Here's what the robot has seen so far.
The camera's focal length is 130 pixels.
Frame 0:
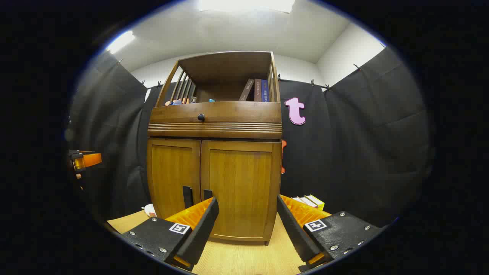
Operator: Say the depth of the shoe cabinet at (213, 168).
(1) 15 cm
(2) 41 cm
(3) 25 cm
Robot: 2
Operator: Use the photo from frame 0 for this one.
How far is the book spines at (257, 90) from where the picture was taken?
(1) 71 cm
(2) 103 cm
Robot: 1
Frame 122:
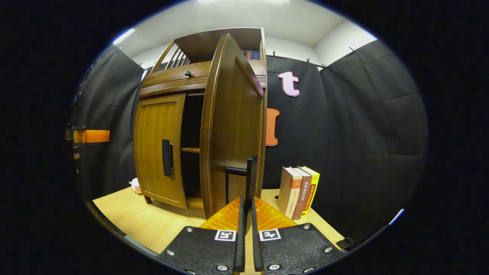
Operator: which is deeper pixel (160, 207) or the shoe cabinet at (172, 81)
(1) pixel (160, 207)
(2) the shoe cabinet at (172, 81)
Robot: 1
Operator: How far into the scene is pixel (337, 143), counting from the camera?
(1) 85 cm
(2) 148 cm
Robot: 1
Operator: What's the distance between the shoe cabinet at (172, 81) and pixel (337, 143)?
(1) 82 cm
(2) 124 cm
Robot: 2
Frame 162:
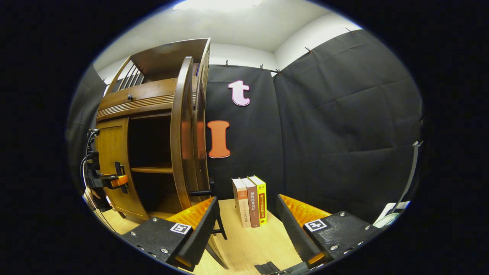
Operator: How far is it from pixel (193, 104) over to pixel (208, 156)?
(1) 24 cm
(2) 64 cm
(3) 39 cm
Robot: 2
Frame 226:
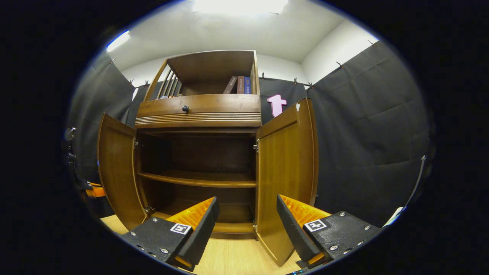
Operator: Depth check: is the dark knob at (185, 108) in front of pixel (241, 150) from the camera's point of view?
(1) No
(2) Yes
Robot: 2
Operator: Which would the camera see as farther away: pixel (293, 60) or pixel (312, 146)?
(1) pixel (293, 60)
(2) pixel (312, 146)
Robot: 1
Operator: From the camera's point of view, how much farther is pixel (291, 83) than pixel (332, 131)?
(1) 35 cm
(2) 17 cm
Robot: 1
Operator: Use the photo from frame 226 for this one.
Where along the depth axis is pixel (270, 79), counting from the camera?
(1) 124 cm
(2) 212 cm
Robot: 1
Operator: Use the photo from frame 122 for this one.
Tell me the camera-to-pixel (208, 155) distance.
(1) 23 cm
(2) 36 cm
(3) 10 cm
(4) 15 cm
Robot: 4
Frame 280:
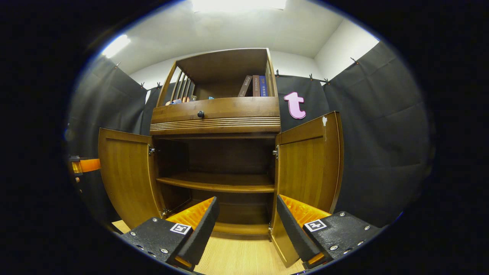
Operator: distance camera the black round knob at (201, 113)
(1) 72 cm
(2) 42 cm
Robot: 2
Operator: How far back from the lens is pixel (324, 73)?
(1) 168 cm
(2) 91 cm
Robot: 1
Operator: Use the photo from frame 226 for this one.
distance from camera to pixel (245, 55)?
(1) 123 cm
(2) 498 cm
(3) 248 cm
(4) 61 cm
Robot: 4
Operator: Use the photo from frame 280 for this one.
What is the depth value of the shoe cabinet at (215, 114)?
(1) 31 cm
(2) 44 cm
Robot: 2
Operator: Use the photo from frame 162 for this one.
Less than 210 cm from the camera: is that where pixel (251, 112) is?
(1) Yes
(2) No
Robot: 1
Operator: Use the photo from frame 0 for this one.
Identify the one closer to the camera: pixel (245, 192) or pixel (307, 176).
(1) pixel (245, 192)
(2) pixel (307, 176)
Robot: 1
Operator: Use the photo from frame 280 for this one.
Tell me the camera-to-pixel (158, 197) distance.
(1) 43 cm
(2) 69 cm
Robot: 1
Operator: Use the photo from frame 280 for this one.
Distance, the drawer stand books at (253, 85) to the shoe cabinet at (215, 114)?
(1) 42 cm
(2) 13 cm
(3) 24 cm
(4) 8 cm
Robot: 1
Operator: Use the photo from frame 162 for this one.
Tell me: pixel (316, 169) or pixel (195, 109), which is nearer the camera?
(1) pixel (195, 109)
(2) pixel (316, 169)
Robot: 1
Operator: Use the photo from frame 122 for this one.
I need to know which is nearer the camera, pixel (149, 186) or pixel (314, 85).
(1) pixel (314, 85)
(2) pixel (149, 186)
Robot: 2
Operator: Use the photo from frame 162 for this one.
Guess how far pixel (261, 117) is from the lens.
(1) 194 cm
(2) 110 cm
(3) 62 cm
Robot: 2
